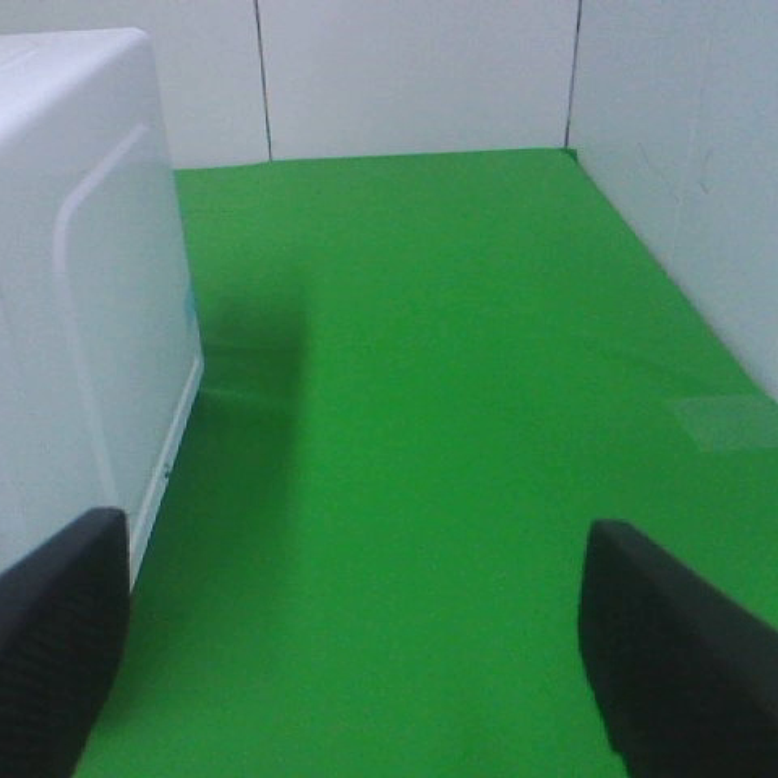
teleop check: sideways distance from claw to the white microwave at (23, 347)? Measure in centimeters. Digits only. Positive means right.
-11.7
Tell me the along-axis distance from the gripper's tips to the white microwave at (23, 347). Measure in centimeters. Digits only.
17.1
